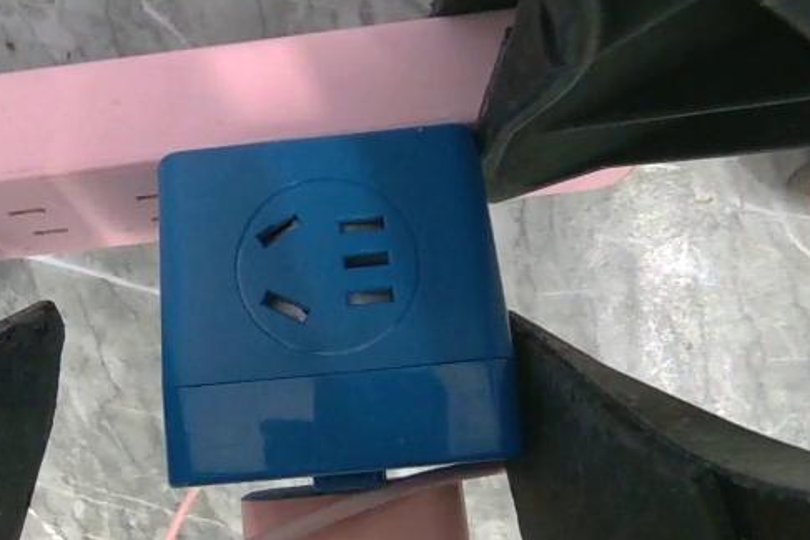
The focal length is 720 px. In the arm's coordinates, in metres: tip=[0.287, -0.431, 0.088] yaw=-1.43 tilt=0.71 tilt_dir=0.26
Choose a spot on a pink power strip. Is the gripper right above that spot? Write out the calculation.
Pink power strip: at (15, 155)
Going straight down, the gripper lands at: (276, 311)
Error right in the image ≈ -0.048 m
Error up in the image ≈ 0.032 m
Image right, in the arm's axes = (cos(yaw), sin(yaw)) = (cos(-1.43), sin(-1.43)) = (0.140, -0.990)
Image up, in the arm's axes = (-sin(yaw), cos(yaw)) = (0.990, 0.140)
Move = error right × image right + error up × image up = -0.048 × (0.140, -0.990) + 0.032 × (0.990, 0.140) = (0.025, 0.052) m
Goal = tip + move = (0.287, -0.431) + (0.025, 0.052) = (0.312, -0.379) m
Distance to move = √(0.025² + 0.052²) = 0.058 m
Lined up (within 0.02 m)? 0.058 ≥ 0.02, so no
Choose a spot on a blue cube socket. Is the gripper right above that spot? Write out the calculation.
Blue cube socket: at (340, 348)
Going straight down, the gripper lands at: (276, 311)
Error right in the image ≈ 0.016 m
Error up in the image ≈ 0.004 m
Image right, in the arm's axes = (cos(yaw), sin(yaw)) = (cos(-1.43), sin(-1.43)) = (0.140, -0.990)
Image up, in the arm's axes = (-sin(yaw), cos(yaw)) = (0.990, 0.140)
Move = error right × image right + error up × image up = 0.016 × (0.140, -0.990) + 0.004 × (0.990, 0.140) = (0.006, -0.015) m
Goal = tip + move = (0.287, -0.431) + (0.006, -0.015) = (0.293, -0.446) m
Distance to move = √(0.006² + (-0.015)²) = 0.016 m
Lined up (within 0.02 m)? 0.016 < 0.02, so yes
